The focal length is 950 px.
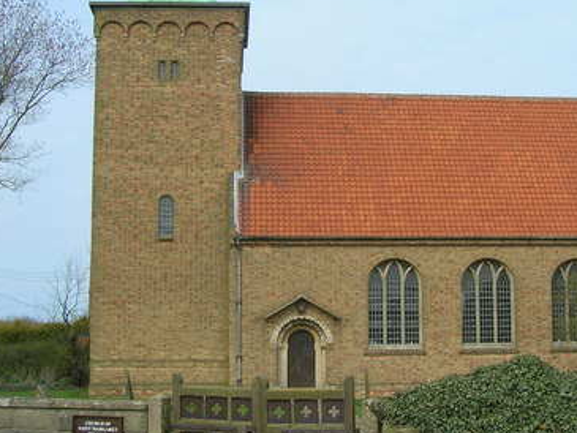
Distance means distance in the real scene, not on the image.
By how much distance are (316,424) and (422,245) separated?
52.3 feet

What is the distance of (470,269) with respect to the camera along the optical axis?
85.6ft

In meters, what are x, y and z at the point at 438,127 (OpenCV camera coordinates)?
(4.62, -2.75, 28.93)

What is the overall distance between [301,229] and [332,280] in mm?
1608

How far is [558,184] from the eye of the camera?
90.4ft

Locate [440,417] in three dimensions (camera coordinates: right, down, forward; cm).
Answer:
(159, 210, 993)

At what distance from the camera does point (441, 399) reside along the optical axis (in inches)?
397

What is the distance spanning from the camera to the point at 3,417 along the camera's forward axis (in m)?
11.4

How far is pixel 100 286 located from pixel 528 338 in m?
11.7

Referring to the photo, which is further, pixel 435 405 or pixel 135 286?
pixel 135 286

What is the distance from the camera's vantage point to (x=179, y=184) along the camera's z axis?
2650 cm

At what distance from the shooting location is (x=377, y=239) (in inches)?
1011

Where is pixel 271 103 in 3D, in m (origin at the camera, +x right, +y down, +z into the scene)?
(-0.53, -3.48, 29.16)

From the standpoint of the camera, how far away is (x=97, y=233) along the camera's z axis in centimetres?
2634

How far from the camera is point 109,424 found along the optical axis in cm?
1087

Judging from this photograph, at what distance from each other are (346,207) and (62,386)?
36.4 ft

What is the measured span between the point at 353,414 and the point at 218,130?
17.4 m

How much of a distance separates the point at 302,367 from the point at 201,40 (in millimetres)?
9619

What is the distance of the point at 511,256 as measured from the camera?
26.0m

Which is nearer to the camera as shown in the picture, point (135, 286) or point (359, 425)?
point (359, 425)

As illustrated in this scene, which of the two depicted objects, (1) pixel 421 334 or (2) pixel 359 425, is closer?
(2) pixel 359 425
